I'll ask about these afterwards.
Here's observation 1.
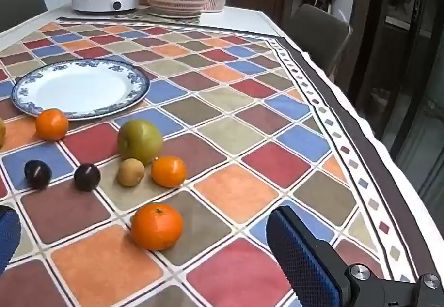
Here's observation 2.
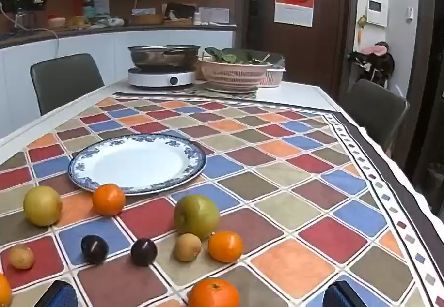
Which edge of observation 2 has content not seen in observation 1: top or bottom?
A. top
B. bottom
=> A
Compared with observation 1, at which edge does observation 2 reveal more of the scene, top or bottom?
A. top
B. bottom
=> A
